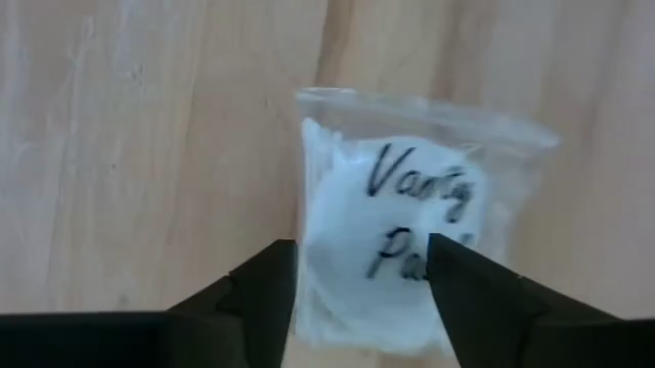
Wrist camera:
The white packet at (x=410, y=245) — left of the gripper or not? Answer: no
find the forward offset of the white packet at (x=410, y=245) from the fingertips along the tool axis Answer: 0.017 metres
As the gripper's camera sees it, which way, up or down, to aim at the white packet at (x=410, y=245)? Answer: down
